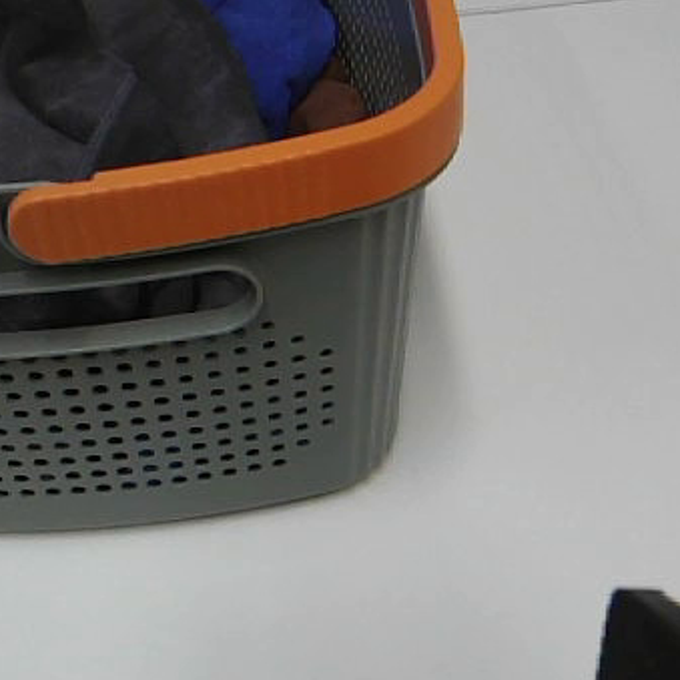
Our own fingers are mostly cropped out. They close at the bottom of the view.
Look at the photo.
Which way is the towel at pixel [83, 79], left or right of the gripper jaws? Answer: left
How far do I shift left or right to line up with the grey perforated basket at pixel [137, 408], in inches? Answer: left: 1.8 inches
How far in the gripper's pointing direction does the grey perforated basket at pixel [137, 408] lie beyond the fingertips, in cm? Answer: roughly 24.1 centimeters
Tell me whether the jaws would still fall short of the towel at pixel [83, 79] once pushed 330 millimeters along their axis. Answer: yes
